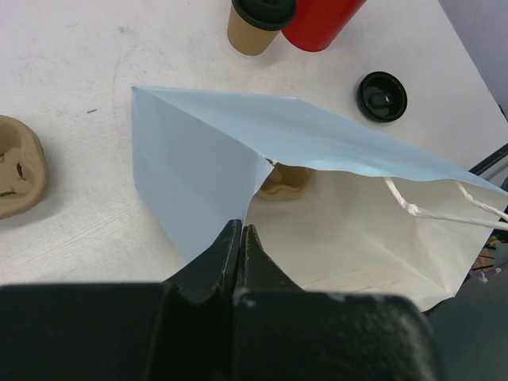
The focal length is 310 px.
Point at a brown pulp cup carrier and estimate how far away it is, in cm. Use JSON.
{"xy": [24, 168], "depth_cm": 33.4}
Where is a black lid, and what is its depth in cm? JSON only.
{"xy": [382, 94], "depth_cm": 53.6}
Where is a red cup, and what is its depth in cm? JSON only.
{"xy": [318, 21], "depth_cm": 45.8}
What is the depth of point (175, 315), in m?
0.04
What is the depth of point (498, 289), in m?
0.55
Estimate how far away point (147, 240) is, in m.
0.39
